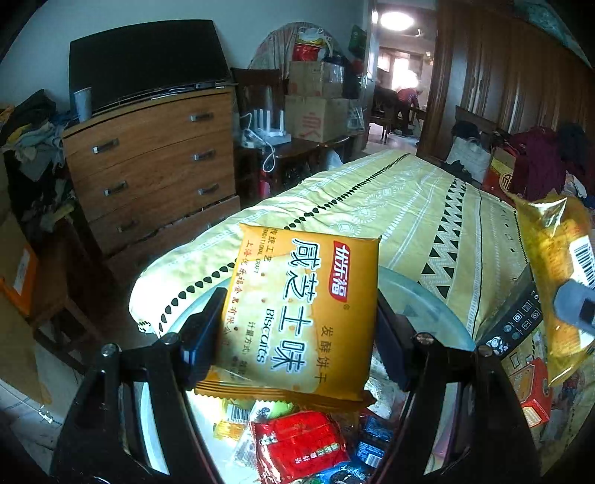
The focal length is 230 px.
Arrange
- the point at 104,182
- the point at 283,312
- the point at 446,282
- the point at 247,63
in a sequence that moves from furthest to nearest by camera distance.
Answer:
the point at 247,63 → the point at 104,182 → the point at 446,282 → the point at 283,312

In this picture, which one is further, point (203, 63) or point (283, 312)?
point (203, 63)

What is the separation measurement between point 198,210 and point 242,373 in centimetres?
107.5

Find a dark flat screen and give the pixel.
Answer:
[149,61]

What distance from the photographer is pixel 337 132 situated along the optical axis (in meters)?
1.55

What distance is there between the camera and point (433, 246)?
51.1 cm

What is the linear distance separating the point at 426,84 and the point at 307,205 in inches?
181.00

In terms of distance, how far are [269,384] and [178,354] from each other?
0.04 meters

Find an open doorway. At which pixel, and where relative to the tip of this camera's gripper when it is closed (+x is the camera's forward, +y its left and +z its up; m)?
(400, 86), offset (3.372, -2.143, 3.059)

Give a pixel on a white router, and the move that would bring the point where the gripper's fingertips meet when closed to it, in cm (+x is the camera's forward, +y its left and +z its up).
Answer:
(275, 133), offset (114.7, 11.2, 65.3)

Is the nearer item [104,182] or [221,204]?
[104,182]

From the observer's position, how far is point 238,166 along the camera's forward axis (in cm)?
128.8

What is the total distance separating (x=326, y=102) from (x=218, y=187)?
0.88 meters

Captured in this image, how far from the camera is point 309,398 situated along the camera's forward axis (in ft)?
0.23

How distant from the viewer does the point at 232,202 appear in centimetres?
118.6

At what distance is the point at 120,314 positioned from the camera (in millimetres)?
754

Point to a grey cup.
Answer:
[83,104]

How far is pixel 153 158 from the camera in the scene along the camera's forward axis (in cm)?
74.0

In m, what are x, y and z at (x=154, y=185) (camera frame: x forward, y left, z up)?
(0.797, 0.572, 0.209)

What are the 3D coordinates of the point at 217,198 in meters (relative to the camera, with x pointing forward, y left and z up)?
(1.097, 0.386, 0.189)

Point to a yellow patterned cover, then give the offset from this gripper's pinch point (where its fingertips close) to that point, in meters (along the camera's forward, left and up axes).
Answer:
(409, 201), offset (0.540, -0.376, 0.148)

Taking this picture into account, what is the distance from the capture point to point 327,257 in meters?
0.10
